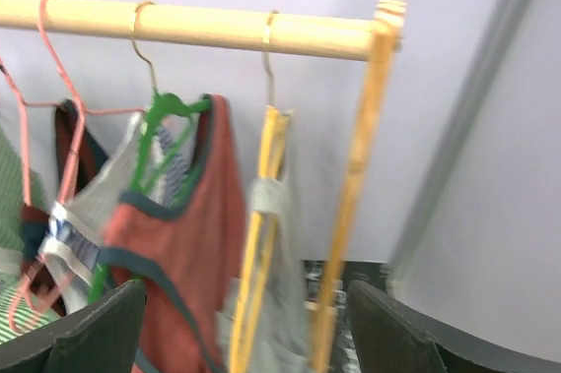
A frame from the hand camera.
How far are the tips of the gripper jaws from the yellow bar at (336,37)?
A) 6.4cm
B) 3.4cm
C) 22.2cm
D) 11.9cm
=> C
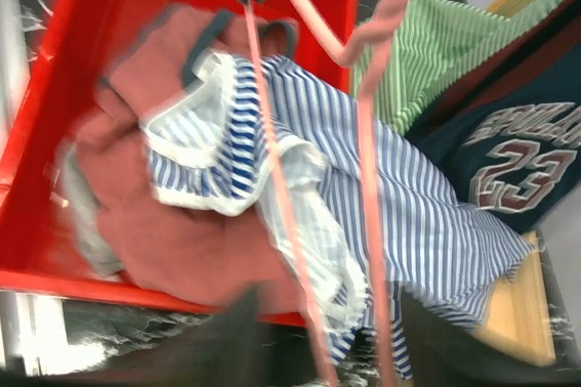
How far are the tips of the gripper jaws from the fabric at (531,132)?
A) 18.3cm
B) 40.0cm
=> B
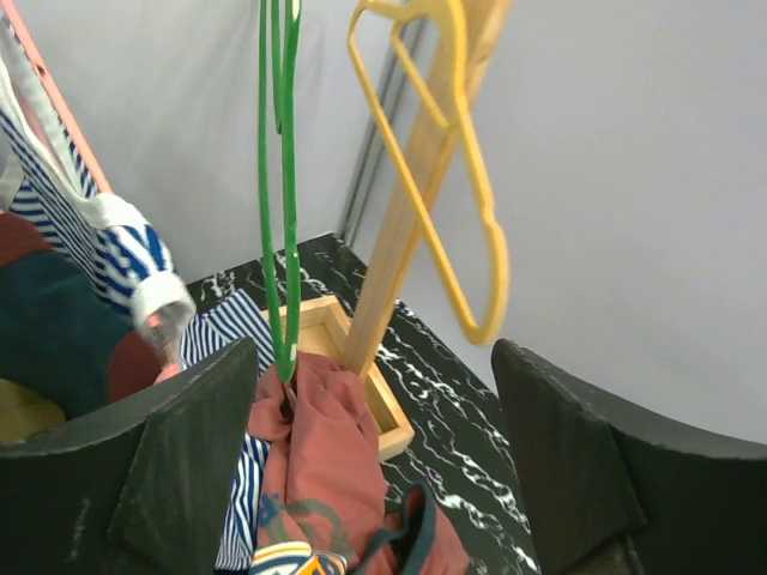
How far are the tips of the gripper jaws from the wooden post?
A) 28.9cm
B) 57.9cm
C) 116.0cm
=> A
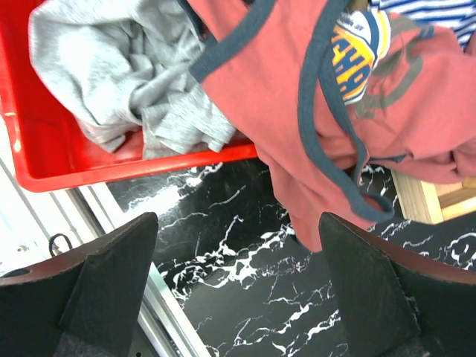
How far are the tips of the gripper jaws from the striped cloth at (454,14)?
A) 43.3cm
B) 28.1cm
=> B
